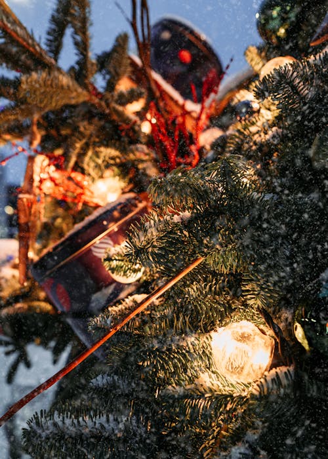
Q1. Work out how far the round light bulb ornament at x=242, y=351 is from the camera's viewpoint. (in metres) Just the number.
A1. 0.424

Q2. How far is the round light bulb ornament at x=242, y=351 from point x=280, y=82? (in metres) Just the number.
A2. 0.316

Q3. Tell me which of point x=280, y=82 and point x=273, y=392 is more distant from the lens.
A3. point x=280, y=82

Q4. distance point x=273, y=392 and point x=174, y=185
(in metres) Just the number.
A4. 0.232

